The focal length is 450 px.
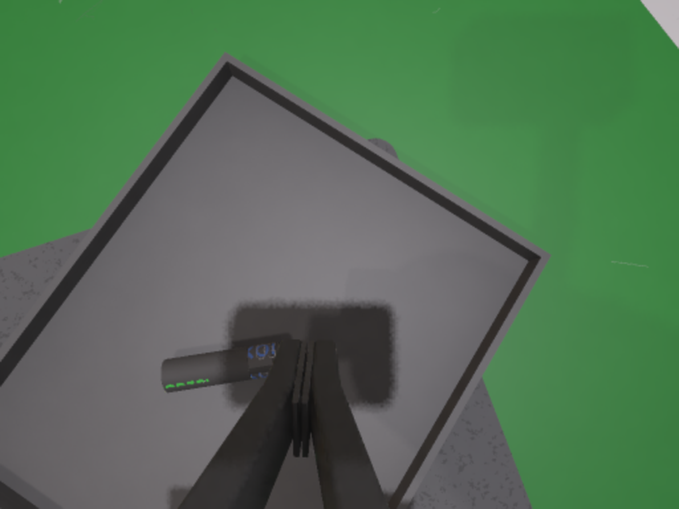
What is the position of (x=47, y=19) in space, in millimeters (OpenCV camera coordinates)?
(-150, -120, 232)

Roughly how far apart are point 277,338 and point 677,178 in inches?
8.45

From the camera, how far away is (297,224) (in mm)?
216

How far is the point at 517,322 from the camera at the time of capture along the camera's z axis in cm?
21.7

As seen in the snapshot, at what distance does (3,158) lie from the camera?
0.724 feet

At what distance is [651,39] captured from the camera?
24.2 cm

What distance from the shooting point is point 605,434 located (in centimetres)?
21.0

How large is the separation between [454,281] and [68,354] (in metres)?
0.179

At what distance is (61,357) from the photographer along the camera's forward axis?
8.00 inches

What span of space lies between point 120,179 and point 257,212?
0.070 m

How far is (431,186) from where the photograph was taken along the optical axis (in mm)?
207

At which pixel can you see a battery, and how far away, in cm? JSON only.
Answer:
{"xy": [218, 367], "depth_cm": 19.1}

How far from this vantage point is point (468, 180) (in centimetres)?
22.6

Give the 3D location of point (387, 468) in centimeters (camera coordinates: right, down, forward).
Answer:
(2.1, 9.4, 20.0)

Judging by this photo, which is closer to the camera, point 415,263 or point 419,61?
point 415,263

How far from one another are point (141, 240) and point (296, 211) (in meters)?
0.074

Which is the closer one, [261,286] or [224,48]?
[261,286]

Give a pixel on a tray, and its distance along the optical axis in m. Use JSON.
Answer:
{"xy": [244, 271], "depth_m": 0.212}

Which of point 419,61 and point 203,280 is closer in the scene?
point 203,280
